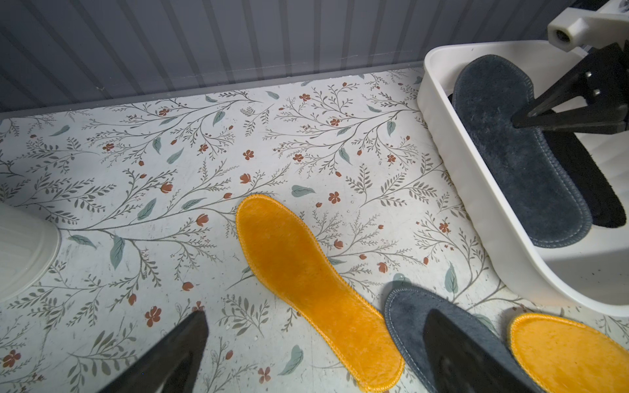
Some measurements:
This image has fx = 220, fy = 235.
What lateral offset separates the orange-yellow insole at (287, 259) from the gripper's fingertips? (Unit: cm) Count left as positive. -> 3.1
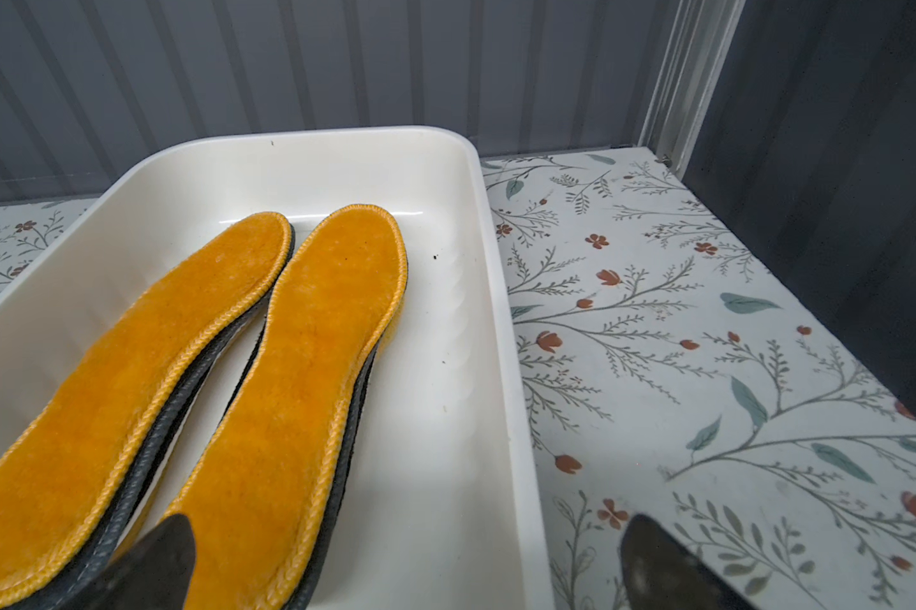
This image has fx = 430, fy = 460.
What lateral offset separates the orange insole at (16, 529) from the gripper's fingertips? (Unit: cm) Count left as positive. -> 15.3
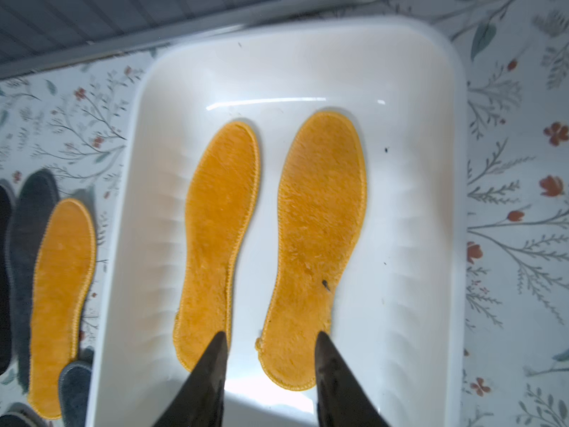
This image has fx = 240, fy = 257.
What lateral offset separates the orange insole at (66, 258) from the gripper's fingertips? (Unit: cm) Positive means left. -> 24.8
